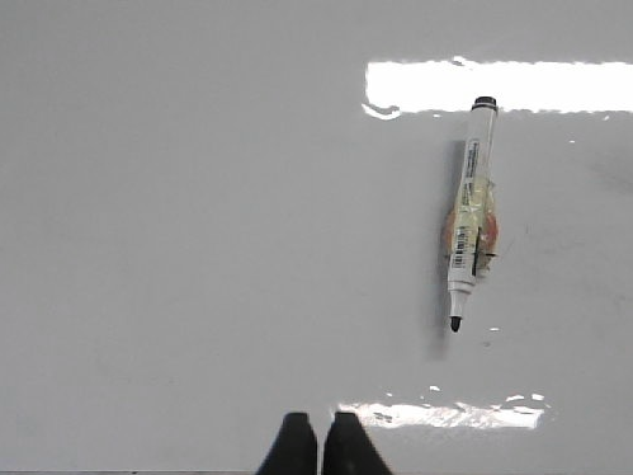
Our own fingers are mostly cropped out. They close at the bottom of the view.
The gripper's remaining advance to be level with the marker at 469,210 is 23.1 cm.
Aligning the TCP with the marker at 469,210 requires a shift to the right.
